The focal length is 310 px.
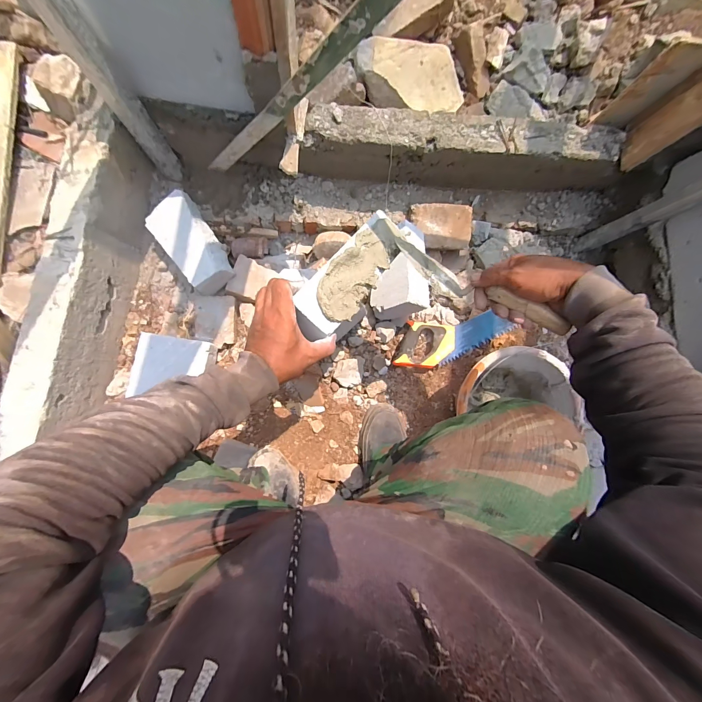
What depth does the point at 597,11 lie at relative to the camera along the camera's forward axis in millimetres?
874

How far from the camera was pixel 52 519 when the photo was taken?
247mm

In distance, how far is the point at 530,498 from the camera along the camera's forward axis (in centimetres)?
30.2

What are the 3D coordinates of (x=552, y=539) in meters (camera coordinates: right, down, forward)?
(0.200, 0.187, 0.312)

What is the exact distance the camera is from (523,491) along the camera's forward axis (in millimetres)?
303

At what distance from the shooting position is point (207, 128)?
645 mm

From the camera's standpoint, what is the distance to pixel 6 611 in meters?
0.19

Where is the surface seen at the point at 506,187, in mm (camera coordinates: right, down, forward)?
(399, -420, 810)

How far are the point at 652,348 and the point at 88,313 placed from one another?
0.89 meters

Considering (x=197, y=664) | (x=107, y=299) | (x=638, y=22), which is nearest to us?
(x=197, y=664)

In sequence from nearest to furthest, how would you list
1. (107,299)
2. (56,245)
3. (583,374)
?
(583,374) < (56,245) < (107,299)

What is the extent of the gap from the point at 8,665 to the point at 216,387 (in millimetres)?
225

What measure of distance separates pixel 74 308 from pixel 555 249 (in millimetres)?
1166

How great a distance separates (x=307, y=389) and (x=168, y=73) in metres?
0.66

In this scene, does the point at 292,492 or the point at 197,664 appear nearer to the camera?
the point at 197,664

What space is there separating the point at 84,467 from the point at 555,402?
77.9cm

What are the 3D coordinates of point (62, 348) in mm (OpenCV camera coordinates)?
(-529, -4, 576)

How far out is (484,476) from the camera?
32.0 cm

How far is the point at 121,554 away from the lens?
328 mm

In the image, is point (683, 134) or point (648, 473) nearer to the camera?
point (648, 473)

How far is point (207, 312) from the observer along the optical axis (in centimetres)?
75.1

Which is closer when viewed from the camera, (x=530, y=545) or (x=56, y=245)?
(x=530, y=545)

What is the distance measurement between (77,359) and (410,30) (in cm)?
107.7
